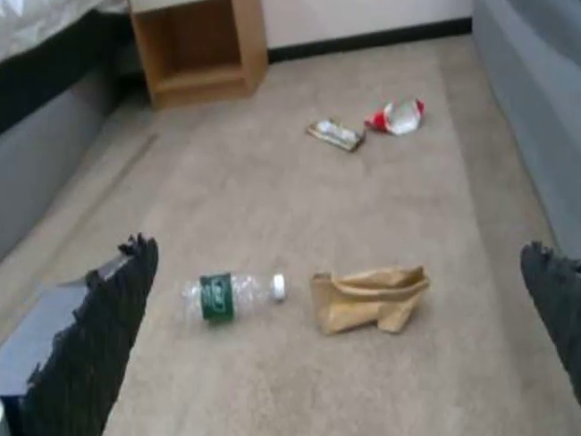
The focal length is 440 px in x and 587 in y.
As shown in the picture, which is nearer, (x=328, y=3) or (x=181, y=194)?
(x=181, y=194)

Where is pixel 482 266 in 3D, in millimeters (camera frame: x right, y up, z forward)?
(340, -65, 762)

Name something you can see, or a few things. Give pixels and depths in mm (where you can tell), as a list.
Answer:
- flat brown-and-white wrapper (336, 134): 1248 mm
- crushed red-and-white packet (398, 116): 1192 mm
- clear bottle (232, 294)

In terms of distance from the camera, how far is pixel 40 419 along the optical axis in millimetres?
73

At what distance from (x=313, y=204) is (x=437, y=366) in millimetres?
465

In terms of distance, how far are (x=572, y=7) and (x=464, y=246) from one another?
331mm

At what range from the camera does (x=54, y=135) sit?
1.320m

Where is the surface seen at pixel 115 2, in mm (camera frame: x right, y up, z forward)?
(-605, 560, 1557)

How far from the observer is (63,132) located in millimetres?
1370

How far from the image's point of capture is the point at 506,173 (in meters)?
0.964

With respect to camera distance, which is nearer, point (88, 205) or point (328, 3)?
point (88, 205)

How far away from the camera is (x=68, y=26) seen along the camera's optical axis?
4.519ft

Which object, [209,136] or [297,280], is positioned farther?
[209,136]

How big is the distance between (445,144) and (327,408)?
700mm

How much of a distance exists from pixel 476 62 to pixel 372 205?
77.2cm

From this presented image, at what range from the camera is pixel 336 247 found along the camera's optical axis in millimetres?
882

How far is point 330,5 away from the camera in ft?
5.840

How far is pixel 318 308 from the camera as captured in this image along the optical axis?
71.2 centimetres
